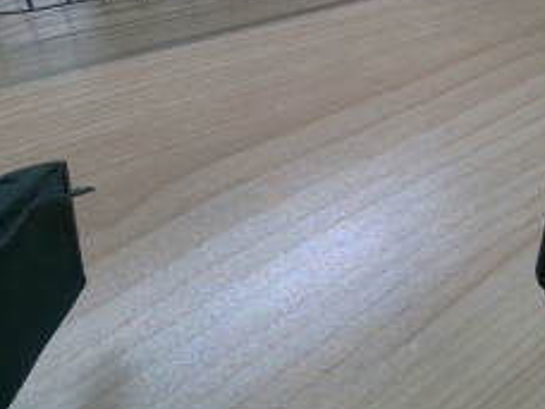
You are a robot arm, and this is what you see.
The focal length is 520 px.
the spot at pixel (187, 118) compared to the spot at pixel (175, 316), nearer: the spot at pixel (175, 316)
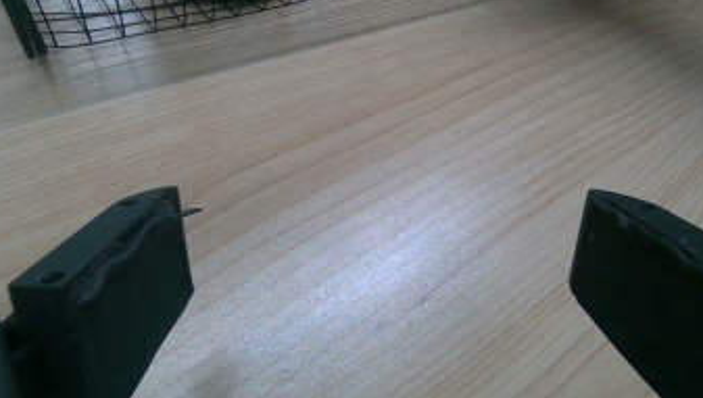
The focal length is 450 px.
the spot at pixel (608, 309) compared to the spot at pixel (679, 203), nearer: the spot at pixel (608, 309)
